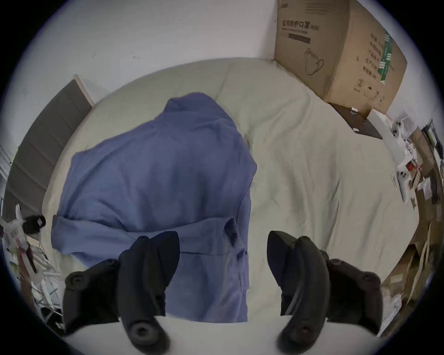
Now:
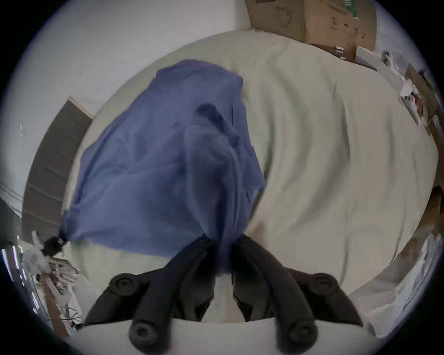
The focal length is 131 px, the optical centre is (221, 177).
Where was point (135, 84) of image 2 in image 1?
[142, 91]
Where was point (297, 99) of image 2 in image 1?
[299, 202]
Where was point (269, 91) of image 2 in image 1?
[277, 186]
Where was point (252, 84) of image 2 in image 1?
[264, 169]
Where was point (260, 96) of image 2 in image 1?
[268, 191]
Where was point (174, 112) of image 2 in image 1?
[179, 179]
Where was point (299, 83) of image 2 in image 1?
[307, 178]
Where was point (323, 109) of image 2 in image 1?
[316, 216]
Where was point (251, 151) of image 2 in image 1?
[244, 254]
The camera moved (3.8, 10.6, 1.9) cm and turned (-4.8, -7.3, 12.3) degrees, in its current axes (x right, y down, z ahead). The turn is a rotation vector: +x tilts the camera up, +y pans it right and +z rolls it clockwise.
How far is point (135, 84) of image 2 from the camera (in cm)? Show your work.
Match in image 1: (142, 91)
Lens distortion: too large to triangulate
Depth by eye ≈ 43.9 cm
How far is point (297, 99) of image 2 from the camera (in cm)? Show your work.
Match in image 1: (299, 202)
Lens distortion: too large to triangulate
Depth by eye ≈ 14.3 cm
